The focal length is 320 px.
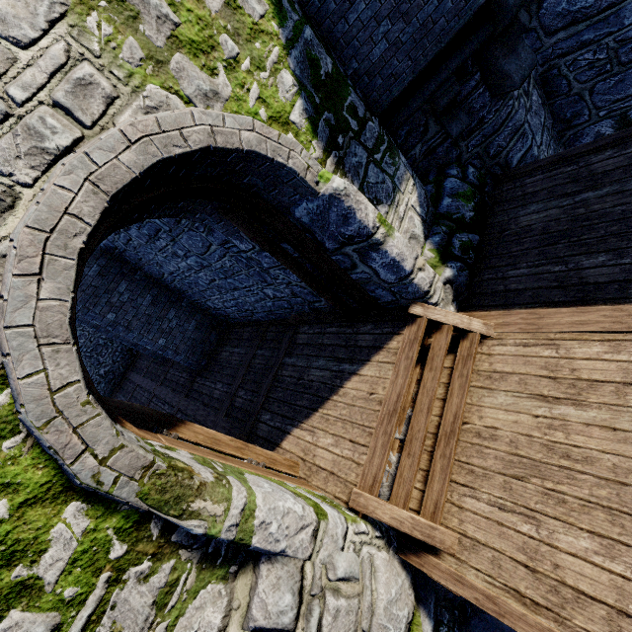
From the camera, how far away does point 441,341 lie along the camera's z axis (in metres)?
4.21

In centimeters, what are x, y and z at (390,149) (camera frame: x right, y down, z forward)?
(102, -227, 432)

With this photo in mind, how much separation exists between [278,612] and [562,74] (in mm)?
9379

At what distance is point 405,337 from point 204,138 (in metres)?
3.31

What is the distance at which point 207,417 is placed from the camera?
326 inches

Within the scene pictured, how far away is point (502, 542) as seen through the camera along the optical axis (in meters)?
3.02

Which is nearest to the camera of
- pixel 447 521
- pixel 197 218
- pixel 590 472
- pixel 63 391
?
pixel 63 391

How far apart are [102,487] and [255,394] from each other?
5.36m

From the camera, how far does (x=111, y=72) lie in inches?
87.7

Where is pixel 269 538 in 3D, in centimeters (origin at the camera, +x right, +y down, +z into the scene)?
(-39, 184, 261)

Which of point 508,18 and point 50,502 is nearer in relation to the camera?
point 50,502

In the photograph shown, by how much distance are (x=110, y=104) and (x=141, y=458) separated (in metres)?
2.48

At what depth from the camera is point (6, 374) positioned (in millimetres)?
1830

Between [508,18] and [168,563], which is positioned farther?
[508,18]

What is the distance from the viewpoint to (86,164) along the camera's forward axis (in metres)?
2.01

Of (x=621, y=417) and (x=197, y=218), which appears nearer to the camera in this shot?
(x=621, y=417)

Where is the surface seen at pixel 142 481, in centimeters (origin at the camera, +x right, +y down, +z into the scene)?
(-119, 114, 217)

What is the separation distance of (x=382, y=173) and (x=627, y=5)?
5.22 metres

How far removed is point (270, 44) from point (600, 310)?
4.40 m

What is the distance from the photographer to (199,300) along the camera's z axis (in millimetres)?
9617

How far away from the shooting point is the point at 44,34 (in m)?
2.00

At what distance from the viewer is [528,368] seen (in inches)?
143

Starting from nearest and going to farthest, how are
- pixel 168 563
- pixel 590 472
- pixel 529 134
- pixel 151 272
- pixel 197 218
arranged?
pixel 168 563
pixel 590 472
pixel 197 218
pixel 529 134
pixel 151 272
